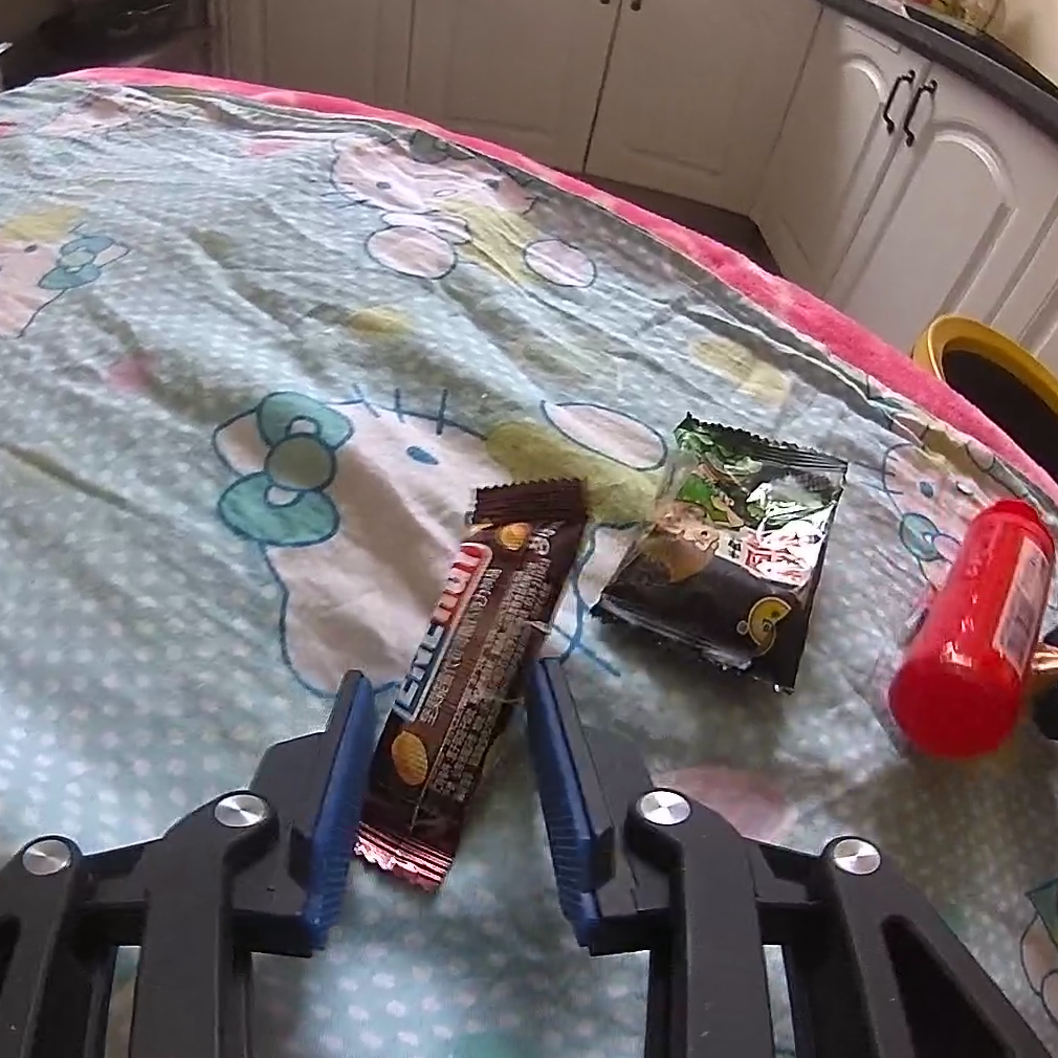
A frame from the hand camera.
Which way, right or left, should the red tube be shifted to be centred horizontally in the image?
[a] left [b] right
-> [a] left
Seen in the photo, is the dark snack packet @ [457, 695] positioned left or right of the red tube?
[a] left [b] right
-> [a] left
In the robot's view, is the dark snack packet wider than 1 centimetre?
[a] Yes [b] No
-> [a] Yes
